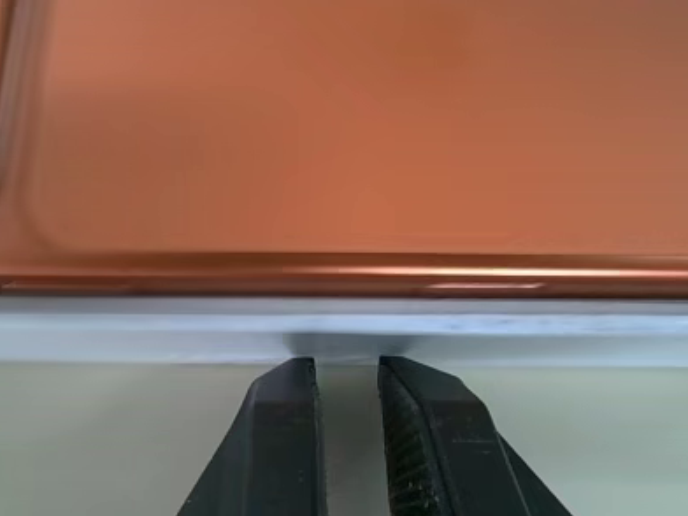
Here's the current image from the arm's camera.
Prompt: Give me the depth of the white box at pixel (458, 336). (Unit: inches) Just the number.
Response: 3.7

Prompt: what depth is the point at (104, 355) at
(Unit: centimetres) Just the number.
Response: 9.8

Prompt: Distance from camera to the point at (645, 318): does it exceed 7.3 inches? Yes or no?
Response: no

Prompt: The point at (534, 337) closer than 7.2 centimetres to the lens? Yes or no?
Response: no

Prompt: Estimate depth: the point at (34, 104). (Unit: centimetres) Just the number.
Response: 9.1

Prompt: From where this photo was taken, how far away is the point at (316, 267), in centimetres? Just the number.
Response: 8.7

